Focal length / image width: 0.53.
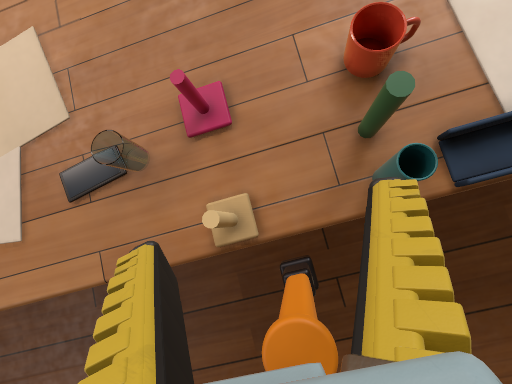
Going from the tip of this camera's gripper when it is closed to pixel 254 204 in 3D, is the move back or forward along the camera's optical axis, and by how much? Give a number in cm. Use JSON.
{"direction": "forward", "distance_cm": 41.5}

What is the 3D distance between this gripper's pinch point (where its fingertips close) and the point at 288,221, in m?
0.407

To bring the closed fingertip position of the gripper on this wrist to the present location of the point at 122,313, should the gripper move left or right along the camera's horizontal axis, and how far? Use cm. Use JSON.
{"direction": "left", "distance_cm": 4.9}

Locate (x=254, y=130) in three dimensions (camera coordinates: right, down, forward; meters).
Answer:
(-0.003, -0.126, 0.570)

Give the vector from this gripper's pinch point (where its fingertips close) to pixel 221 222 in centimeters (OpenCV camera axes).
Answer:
(-5.8, 2.5, 29.2)

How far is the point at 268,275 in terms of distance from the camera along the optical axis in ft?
4.260

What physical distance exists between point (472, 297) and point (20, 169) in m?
1.617

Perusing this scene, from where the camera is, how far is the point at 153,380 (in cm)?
6.8

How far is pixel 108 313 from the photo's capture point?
94 mm

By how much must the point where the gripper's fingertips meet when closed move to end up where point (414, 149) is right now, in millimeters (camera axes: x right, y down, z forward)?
(220, -82, 256)

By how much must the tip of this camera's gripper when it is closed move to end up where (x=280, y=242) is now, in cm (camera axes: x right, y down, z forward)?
(11.1, 21.5, 116.8)

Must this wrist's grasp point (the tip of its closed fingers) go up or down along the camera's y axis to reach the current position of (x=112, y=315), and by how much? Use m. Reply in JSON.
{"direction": "down", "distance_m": 0.019}

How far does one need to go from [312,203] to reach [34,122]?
0.663 meters

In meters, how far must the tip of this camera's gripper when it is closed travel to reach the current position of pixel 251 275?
1.230

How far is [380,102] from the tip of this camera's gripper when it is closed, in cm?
34.4

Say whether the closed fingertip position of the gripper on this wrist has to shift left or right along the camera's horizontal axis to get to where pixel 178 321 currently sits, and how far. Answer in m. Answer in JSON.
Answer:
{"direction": "left", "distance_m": 0.035}

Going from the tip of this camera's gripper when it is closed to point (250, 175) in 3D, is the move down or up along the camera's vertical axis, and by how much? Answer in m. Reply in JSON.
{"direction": "up", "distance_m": 0.055}

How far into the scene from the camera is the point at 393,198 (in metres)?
0.106

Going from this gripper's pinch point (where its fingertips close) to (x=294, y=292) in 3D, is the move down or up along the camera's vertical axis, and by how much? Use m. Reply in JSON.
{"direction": "down", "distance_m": 0.093}

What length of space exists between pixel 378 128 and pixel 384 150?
2.58 inches
